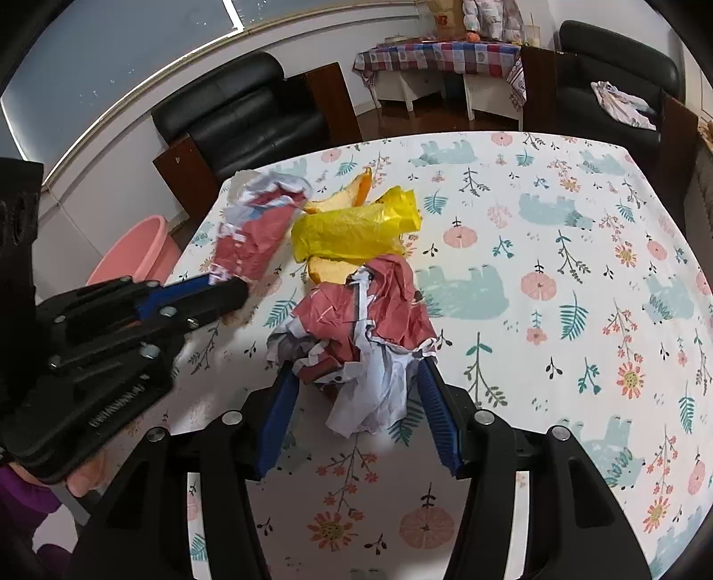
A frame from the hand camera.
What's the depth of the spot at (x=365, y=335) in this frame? 10.8 centimetres
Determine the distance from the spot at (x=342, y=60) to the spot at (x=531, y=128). 144.9 centimetres
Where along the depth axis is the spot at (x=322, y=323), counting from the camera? 10.6 centimetres
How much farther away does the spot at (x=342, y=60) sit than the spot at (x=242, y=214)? 136.9 centimetres
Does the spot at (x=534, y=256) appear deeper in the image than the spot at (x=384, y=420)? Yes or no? yes
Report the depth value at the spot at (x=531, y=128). 103.1 centimetres
